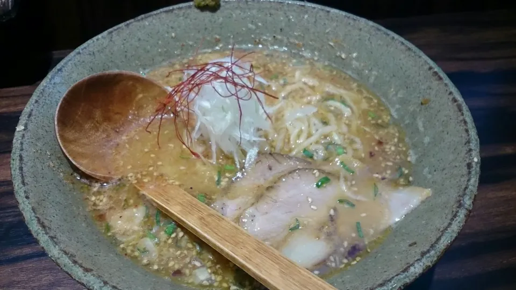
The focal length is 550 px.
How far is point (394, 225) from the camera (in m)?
0.262
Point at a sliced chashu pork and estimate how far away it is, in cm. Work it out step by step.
Location: (292, 202)
Opposite edges: (213, 205), (426, 197)
Size in the image = √((426 − 213)² + (205 − 197)²) = 213 px
Real size ≈ 10.4 cm
Distance from the camera = focal length × real size ÷ size in the image = 550 × 10.4 ÷ 213 = 26.9 cm
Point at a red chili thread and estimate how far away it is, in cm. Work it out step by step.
Location: (194, 88)
Opposite edges: (145, 128), (253, 70)
Size in the image = √((253 − 145)² + (128 − 70)²) = 123 px
Real size ≈ 6.9 cm
Distance from the camera = focal length × real size ÷ size in the image = 550 × 6.9 ÷ 123 = 30.9 cm
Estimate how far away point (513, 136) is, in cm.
33.6
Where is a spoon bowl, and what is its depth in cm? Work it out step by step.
Location: (103, 118)
Opposite edges: (70, 160), (137, 74)
Size in the image = √((137 − 70)² + (160 − 74)²) = 109 px
Real size ≈ 5.8 cm
Distance from the camera = focal length × real size ÷ size in the image = 550 × 5.8 ÷ 109 = 29.3 cm
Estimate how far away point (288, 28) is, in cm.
35.5
